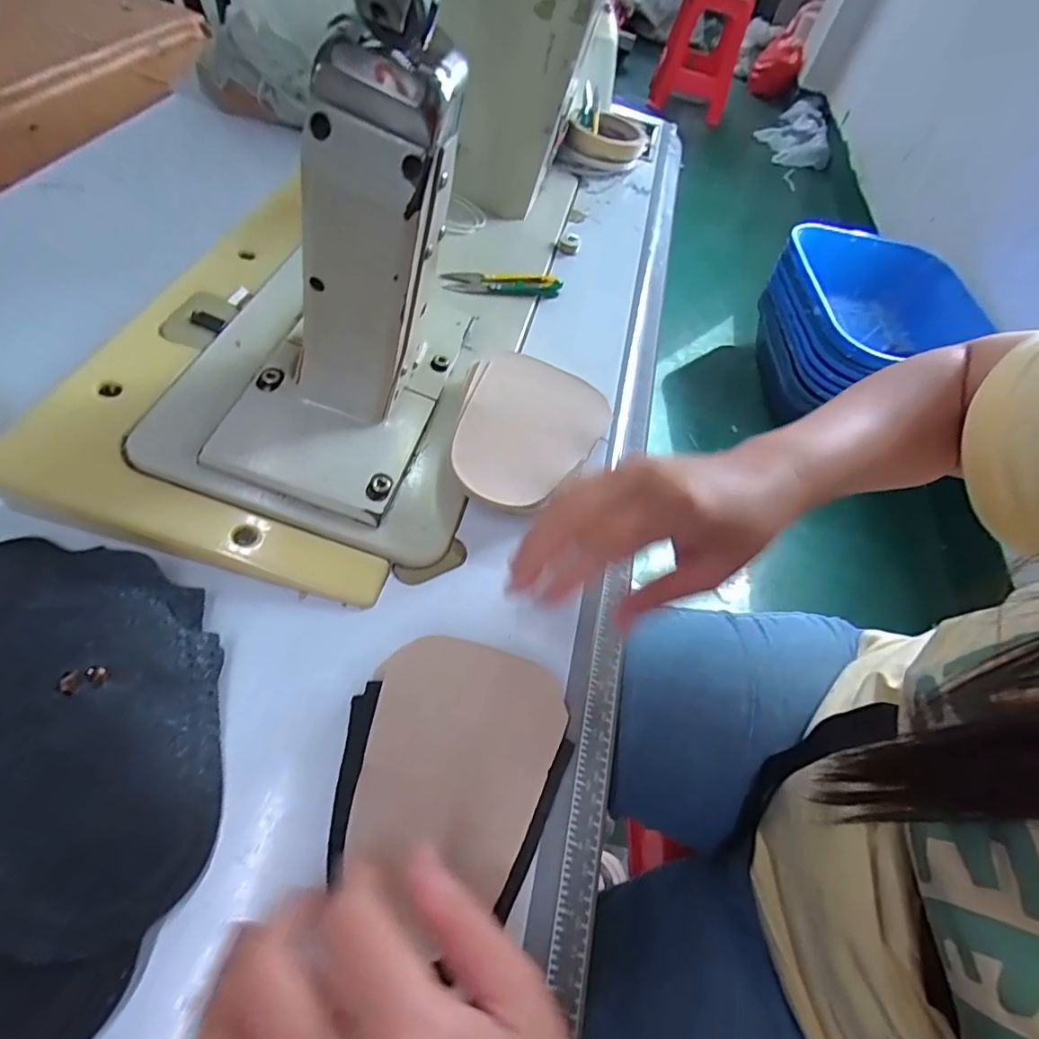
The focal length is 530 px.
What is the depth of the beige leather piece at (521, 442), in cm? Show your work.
Opposite edges: (556, 366), (493, 507)
Actual size ≈ 9.6 cm
Size in pixels = √((556 − 493)² + (507 − 366)²) = 154 px
Depth = focal length × actual size ÷ size in pixels = 530 × 9.6 ÷ 154 = 33.0 cm
